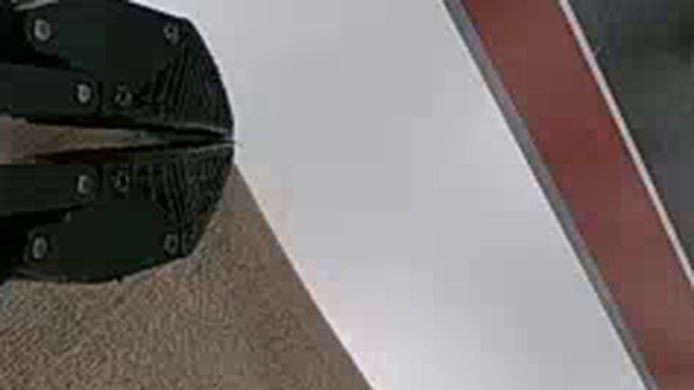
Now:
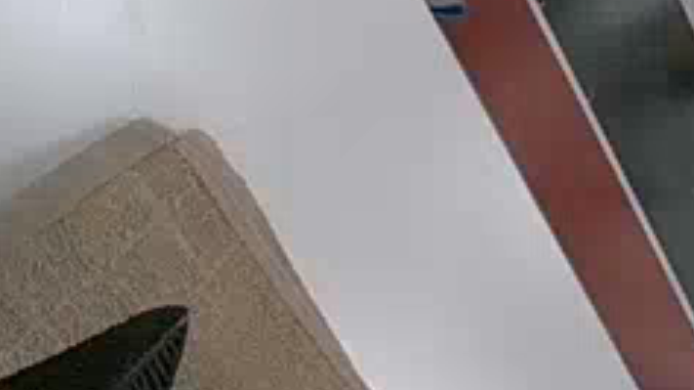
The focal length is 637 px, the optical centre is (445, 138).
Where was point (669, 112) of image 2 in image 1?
[675, 67]
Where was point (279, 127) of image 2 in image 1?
[244, 84]
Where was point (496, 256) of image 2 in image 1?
[485, 223]
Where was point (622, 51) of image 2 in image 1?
[630, 3]
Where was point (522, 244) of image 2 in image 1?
[514, 210]
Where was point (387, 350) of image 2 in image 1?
[362, 326]
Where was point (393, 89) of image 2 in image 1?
[376, 43]
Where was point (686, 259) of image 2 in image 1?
[686, 215]
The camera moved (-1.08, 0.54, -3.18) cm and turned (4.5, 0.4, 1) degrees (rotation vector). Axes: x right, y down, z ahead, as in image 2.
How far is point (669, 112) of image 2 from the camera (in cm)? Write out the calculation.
Same point in image 1: (675, 67)
Lens distortion: small
Without the rotation = (675, 67) rotated by (-4.5, -0.4, -1) degrees = (668, 114)
Disparity in y = 114 − 112 = 2 px, too small to triangulate
Depth by eye ≈ 443.2 cm
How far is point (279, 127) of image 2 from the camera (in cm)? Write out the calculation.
Same point in image 1: (244, 84)
Lens distortion: small
Without the rotation = (244, 84) rotated by (-4.5, -0.4, -1) degrees = (239, 138)
Disparity in x = 239 − 279 = -40 px
Pixels from centre = 239 − 445 = -206 px
Depth = (focal length × move right − pixels from centre × move ahead) / disparity = (637 × (-1.08) − (-206) × (-3.18)) / (-40) = (-687.96 − 655.08) / (-40) = -1343.04 / (-40) = 33.6 cm
